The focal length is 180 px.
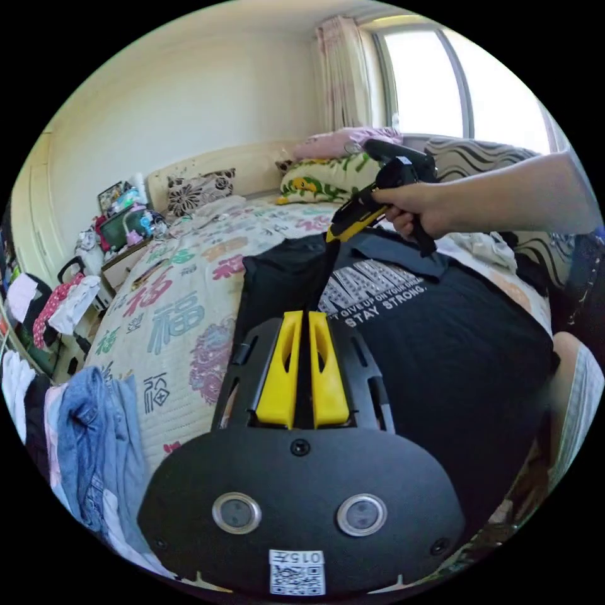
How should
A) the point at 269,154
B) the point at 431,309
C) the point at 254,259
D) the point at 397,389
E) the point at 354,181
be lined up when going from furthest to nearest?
the point at 269,154, the point at 354,181, the point at 254,259, the point at 431,309, the point at 397,389

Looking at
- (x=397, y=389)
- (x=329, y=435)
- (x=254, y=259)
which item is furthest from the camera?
(x=254, y=259)

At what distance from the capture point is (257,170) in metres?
1.770

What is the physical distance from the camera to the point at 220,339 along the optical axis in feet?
1.170

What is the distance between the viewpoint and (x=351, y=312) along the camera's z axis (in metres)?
0.372

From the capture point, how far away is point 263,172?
5.931 ft

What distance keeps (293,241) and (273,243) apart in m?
0.100

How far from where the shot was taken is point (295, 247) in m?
0.610

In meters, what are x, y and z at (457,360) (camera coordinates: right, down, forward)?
(0.307, 0.103, 0.266)

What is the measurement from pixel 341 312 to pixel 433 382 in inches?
9.15

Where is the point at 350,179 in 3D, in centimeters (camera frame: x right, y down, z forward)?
(34.7, -97.5, 111.0)

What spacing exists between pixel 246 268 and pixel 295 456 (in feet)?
1.726

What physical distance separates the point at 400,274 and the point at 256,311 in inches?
15.68

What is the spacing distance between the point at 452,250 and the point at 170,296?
1.127 metres

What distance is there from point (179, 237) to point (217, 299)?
3.612 ft

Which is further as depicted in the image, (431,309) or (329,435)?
(431,309)

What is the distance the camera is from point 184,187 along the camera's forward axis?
4.440 ft

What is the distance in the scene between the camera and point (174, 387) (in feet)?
0.900

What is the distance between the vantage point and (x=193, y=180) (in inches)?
55.16

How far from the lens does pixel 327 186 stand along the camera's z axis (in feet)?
4.167

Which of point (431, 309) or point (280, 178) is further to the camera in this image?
point (280, 178)

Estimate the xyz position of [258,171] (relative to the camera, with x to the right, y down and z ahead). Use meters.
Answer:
(-0.579, -1.716, 1.774)

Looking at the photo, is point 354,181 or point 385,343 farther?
point 354,181
